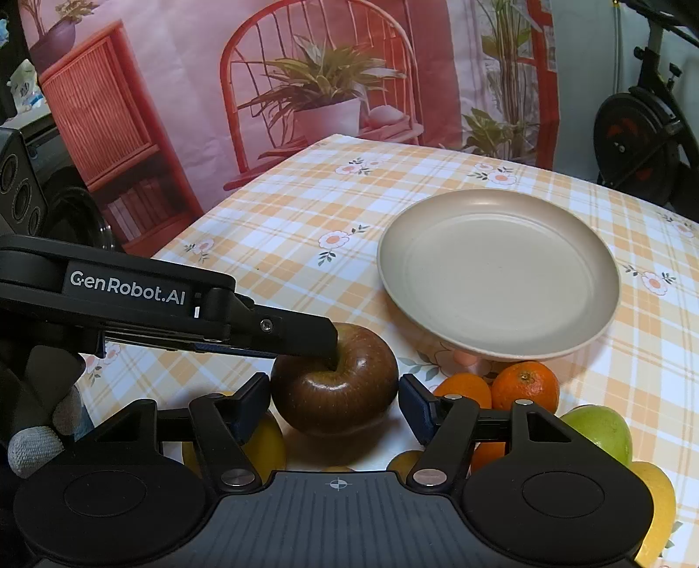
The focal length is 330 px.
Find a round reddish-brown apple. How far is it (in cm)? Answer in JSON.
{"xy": [321, 401], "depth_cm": 12.5}
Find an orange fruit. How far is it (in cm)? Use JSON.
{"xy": [530, 379], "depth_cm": 14.3}
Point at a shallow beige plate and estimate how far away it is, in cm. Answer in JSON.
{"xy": [503, 275], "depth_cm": 23.1}
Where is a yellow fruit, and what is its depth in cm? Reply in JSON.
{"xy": [404, 462], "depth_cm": 13.9}
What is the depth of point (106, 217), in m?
0.553
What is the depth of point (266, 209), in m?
0.402
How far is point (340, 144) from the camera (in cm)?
53.4
